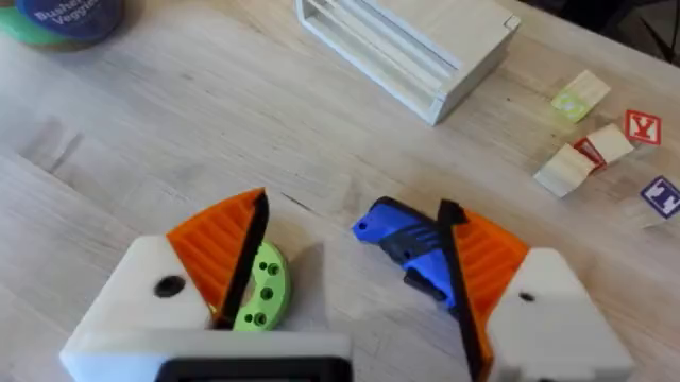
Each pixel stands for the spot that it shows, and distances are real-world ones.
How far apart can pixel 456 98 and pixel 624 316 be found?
0.743 ft

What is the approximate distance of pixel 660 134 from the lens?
33.3 cm

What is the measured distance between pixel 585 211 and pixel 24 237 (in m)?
0.487

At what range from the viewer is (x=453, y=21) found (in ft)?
1.140

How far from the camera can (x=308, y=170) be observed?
355mm

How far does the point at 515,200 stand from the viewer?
344 millimetres

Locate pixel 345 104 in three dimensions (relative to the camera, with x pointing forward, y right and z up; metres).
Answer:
(0.379, 0.001, 0.079)

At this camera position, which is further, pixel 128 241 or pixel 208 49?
pixel 208 49

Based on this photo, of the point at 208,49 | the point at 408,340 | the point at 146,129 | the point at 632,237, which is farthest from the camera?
the point at 208,49

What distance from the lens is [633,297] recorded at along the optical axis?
1.035ft

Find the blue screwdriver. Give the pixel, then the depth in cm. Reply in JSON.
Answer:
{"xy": [409, 249], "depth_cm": 29.6}

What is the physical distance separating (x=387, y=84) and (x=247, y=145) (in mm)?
146

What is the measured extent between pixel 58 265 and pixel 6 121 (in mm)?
162

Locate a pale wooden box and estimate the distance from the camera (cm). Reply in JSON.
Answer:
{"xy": [414, 48], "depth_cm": 35.6}

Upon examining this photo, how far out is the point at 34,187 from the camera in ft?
1.148

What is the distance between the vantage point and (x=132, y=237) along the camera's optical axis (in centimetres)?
33.4

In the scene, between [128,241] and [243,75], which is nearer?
[128,241]

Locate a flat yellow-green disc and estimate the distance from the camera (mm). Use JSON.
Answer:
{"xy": [260, 302], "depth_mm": 297}

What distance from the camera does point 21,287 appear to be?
0.320m

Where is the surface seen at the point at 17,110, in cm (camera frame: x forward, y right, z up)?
(37.7, -31.8, 7.2)
